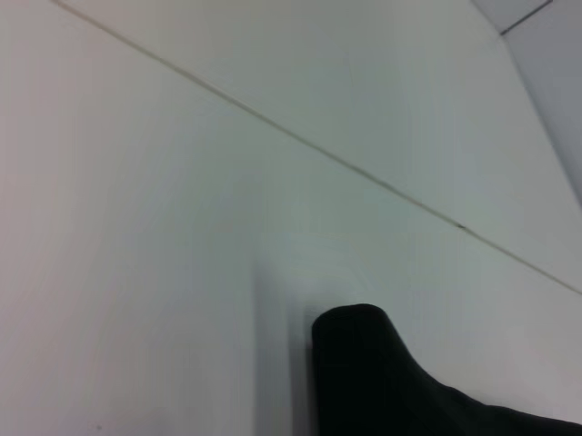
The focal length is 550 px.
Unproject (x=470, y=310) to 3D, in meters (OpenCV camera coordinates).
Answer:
(0.138, 0.066, 0.414)

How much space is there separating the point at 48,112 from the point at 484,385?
31.4 centimetres

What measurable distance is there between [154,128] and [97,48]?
0.044 meters

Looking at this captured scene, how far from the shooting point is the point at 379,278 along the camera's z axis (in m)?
0.341

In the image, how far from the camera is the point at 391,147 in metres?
0.444

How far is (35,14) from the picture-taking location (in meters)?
0.238

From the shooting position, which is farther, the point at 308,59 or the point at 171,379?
the point at 308,59

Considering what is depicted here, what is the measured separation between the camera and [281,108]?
34.8 cm

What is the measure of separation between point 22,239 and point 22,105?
0.057m

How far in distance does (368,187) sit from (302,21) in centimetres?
14.3

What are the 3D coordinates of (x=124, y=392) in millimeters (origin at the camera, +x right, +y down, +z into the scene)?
(-54, 58, 188)

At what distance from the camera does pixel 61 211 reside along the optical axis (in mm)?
202

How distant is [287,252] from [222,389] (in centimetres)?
8.9

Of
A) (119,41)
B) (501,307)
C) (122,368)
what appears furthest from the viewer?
(501,307)

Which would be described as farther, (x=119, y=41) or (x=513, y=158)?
(x=513, y=158)

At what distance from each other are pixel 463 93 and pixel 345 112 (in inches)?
12.17

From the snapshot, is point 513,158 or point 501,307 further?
point 513,158

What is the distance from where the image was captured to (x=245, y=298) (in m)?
0.249

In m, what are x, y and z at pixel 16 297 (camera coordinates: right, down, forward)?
(-0.085, 0.024, 0.177)

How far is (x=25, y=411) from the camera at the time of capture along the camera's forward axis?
0.163 meters

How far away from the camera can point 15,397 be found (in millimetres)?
163

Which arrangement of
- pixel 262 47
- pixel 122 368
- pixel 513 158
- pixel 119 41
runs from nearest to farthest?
pixel 122 368, pixel 119 41, pixel 262 47, pixel 513 158

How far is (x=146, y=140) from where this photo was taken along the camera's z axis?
25.0 cm
